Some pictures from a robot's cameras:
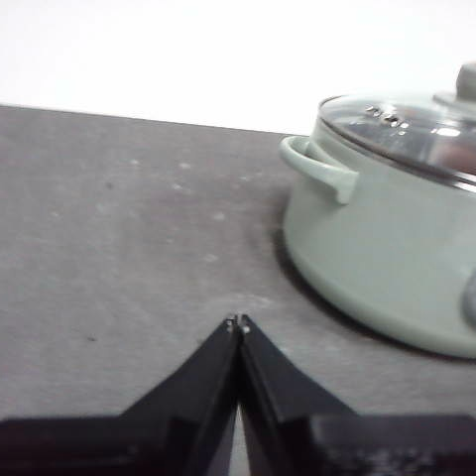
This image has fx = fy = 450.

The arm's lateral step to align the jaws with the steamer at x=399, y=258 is 4 in right.
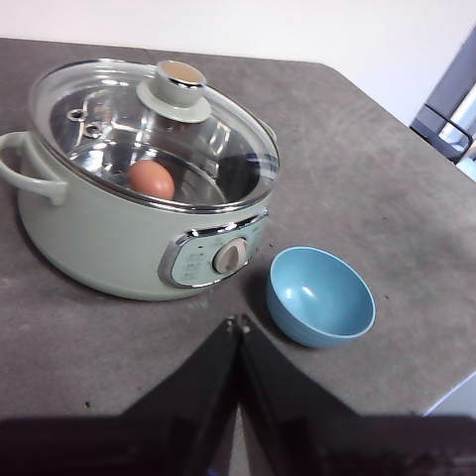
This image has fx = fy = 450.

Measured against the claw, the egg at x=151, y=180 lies left.
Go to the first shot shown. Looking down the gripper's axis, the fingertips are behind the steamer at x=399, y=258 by 6 in.
